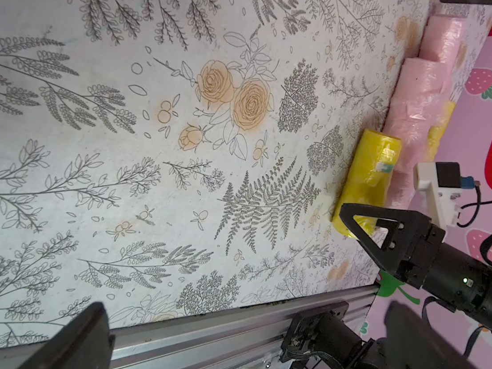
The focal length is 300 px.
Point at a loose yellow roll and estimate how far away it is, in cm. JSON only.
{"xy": [367, 181], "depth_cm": 37.4}
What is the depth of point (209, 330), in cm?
28.9
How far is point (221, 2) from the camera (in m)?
0.19
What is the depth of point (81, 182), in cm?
16.2
